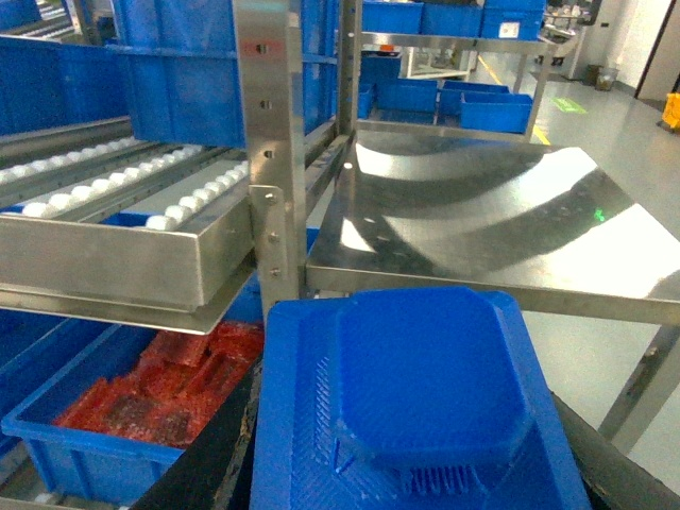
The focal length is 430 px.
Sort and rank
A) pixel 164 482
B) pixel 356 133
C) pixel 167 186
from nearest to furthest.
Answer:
pixel 164 482
pixel 167 186
pixel 356 133

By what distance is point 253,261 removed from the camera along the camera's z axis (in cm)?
50.9

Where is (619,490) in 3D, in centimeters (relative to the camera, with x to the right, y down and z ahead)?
(3.8, 3.2, 6.0)

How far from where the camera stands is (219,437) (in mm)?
65

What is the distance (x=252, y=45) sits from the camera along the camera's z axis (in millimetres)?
381

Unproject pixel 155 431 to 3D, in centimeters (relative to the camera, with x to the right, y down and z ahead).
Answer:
(-32.9, 28.4, 73.0)

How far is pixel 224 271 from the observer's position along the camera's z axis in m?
0.415

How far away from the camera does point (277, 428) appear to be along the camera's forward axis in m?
0.065

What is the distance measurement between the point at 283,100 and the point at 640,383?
0.635 m

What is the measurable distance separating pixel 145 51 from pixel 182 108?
0.352 feet

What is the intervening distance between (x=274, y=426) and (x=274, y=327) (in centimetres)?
1.7

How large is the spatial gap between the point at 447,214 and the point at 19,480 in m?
0.840

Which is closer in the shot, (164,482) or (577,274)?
(164,482)

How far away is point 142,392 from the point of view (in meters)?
0.814

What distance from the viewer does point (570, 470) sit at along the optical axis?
0.201ft

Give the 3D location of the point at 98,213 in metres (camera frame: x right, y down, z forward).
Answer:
(-0.313, -0.066, 0.534)

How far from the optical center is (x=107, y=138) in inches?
34.32

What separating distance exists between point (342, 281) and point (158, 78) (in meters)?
0.539

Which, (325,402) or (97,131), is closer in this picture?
(325,402)

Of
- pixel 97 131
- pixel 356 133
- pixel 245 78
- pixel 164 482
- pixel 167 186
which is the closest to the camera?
pixel 164 482

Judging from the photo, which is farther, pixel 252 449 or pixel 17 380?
pixel 17 380

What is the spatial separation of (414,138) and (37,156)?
0.769 m

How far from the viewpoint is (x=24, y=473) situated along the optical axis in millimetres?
732
